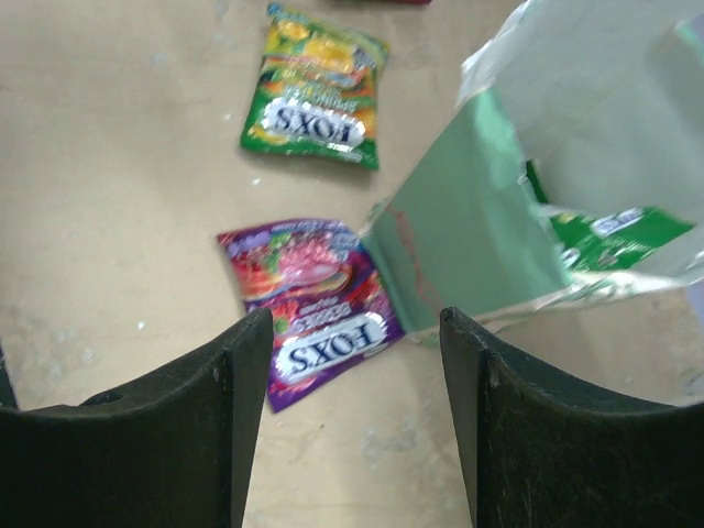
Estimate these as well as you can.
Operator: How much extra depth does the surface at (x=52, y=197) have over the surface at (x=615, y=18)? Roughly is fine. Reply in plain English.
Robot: The range offset of the surface at (x=52, y=197) beyond the surface at (x=615, y=18) is 4 inches.
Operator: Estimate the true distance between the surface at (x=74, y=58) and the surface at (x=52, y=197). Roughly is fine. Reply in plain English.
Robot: The distance from the surface at (x=74, y=58) to the surface at (x=52, y=197) is 5 inches.
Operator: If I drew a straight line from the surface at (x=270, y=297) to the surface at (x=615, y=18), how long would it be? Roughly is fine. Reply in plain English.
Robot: The Euclidean distance from the surface at (x=270, y=297) to the surface at (x=615, y=18) measures 12 inches.
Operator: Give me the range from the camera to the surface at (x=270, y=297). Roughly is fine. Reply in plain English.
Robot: Seen from the camera, the surface at (x=270, y=297) lies at a depth of 14 inches.
